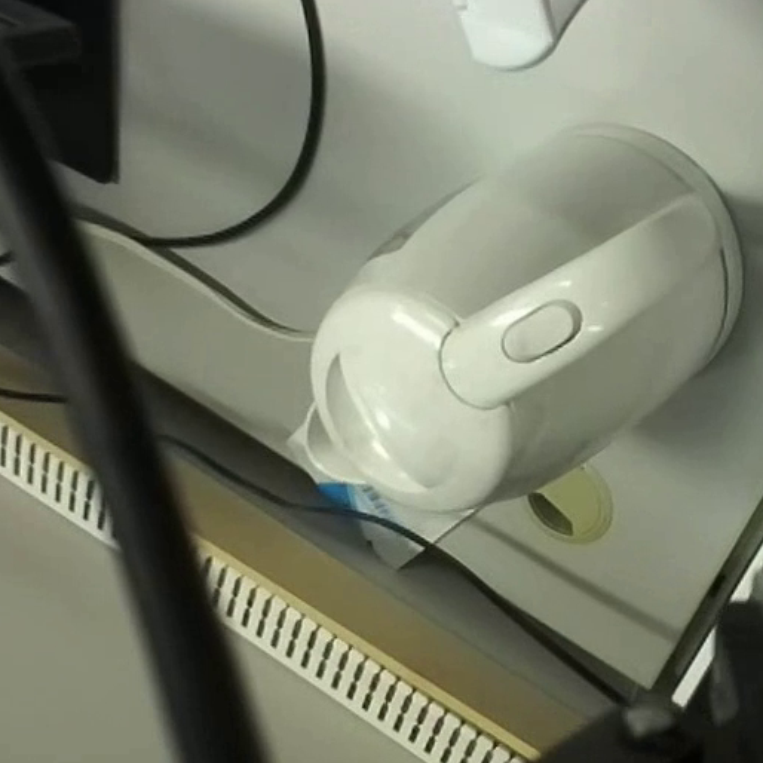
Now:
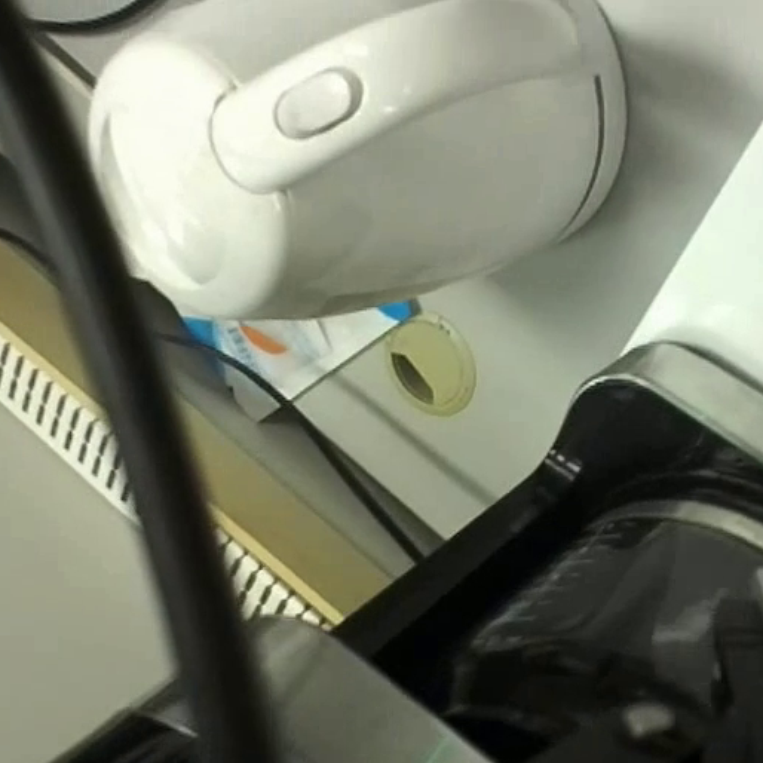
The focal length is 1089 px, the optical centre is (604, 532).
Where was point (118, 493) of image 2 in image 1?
[300, 662]
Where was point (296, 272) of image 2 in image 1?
[511, 466]
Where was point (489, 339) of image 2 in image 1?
[623, 471]
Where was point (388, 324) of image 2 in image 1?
hidden
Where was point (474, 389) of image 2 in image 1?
[611, 517]
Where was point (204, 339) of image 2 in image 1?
[340, 500]
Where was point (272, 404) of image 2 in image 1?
[413, 550]
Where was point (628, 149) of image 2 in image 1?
[746, 293]
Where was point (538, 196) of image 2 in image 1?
[683, 352]
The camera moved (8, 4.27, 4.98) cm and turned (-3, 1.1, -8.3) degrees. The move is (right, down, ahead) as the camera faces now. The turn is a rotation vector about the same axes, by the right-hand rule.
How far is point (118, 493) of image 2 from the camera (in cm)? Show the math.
In image 1: (300, 662)
Lens distortion: small
Corrected for the turn = (300, 662) rotated by (3, -1.1, 8.3) degrees = (267, 558)
Shift in x = 267 − 118 = 149 px
Pixels from centre = 267 − 604 = -337 px
Depth = (focal length × move right − pixels from centre × move ahead) / shift = (1089 × 8 − (-337) × 4.98) / 149 = (8712 − (-1678.26)) / 149 = 10390.26 / 149 = 69.7 cm
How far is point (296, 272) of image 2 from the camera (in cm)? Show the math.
In image 1: (511, 466)
Lens distortion: small
Corrected for the turn = (511, 466) rotated by (3, -1.1, 8.3) degrees = (504, 394)
Shift in x = 504 − 296 = 208 px
Pixels from centre = 504 − 604 = -100 px
Depth = (focal length × move right − pixels from centre × move ahead) / shift = (1089 × 8 − (-100) × 4.98) / 208 = (8712 − (-498)) / 208 = 9210 / 208 = 44.3 cm
